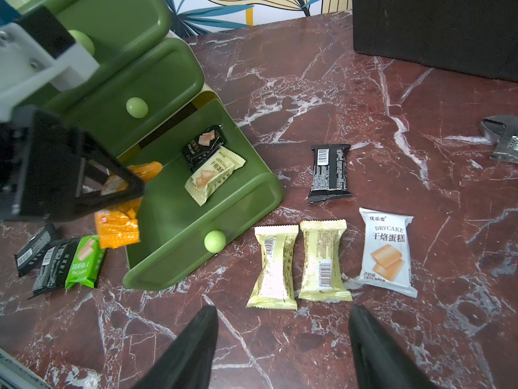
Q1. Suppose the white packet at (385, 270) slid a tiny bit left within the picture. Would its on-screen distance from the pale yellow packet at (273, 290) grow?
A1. no

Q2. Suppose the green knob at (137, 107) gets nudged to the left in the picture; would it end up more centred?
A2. no

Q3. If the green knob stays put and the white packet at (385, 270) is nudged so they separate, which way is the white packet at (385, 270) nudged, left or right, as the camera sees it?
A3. right

